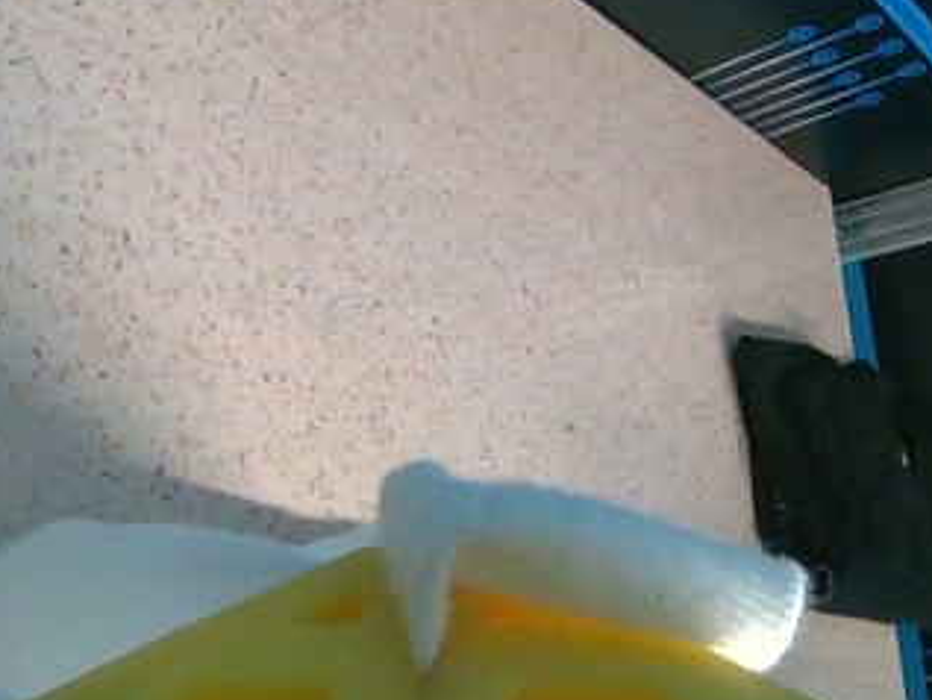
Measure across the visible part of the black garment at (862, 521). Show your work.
Physical span ≈ 15.9 cm
Opposite edges: (839, 366), (877, 619)
Apparent span = √((877 − 839)² + (619 − 366)²) = 256 px
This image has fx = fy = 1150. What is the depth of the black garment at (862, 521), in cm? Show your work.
Distance = focal length × physical span ÷ apparent span = 1150 × 15.9 ÷ 256 = 71.4 cm
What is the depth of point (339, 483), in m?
0.458
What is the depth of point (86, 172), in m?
0.411
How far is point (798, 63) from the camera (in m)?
0.797
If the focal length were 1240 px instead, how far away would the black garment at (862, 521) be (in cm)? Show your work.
Distance = focal length × physical span ÷ apparent span = 1240 × 15.9 ÷ 256 = 77.0 cm
